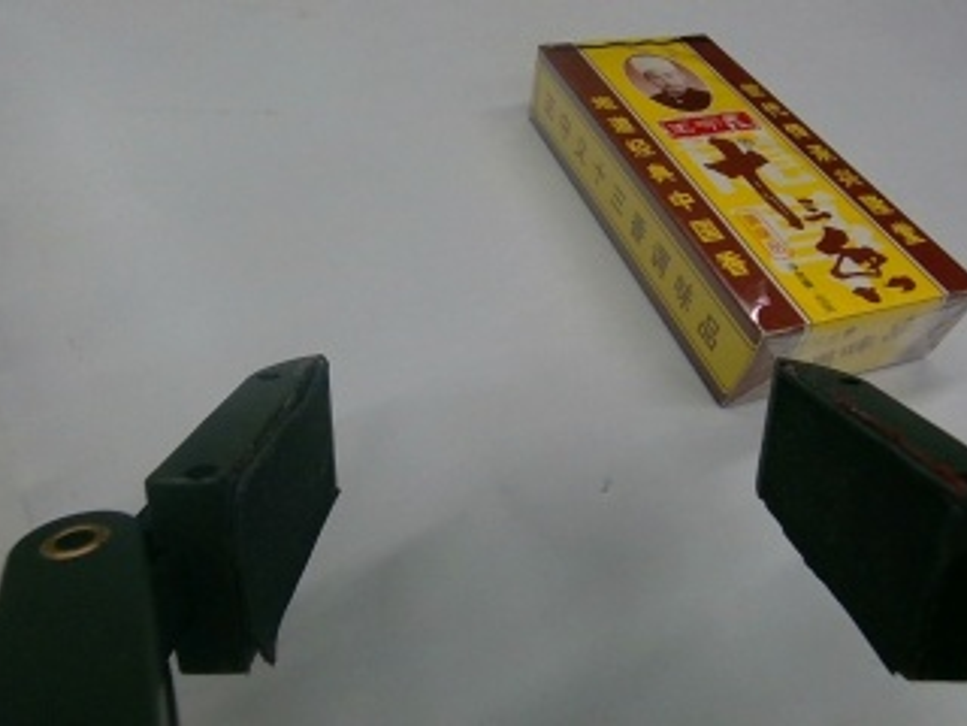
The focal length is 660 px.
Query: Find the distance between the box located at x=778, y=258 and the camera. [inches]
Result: Approximately 5 in.
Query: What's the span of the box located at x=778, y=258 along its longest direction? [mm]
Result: It comes to about 122 mm.
